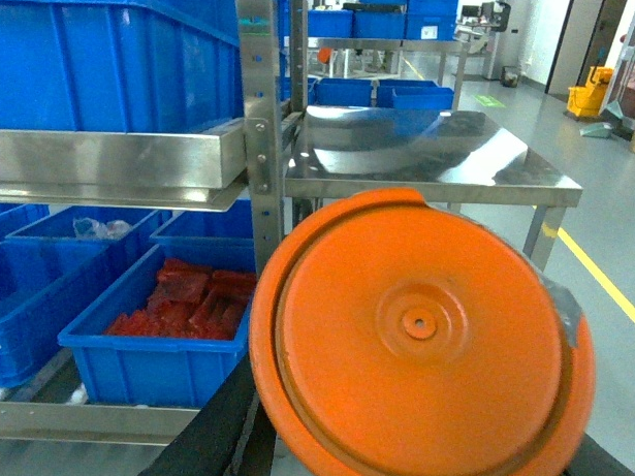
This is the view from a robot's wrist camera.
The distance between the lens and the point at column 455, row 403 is 64 mm.
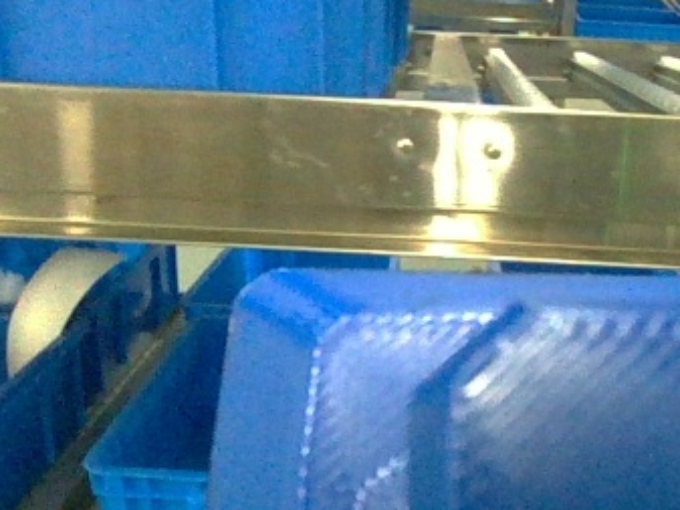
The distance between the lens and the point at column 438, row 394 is 60 mm.
